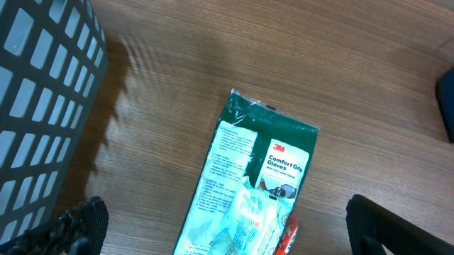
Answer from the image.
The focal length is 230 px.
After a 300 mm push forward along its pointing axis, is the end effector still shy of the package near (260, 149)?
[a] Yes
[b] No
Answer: b
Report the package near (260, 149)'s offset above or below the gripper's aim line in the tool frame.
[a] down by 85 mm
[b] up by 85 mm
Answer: a
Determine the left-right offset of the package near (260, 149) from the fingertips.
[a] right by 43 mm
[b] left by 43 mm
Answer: a
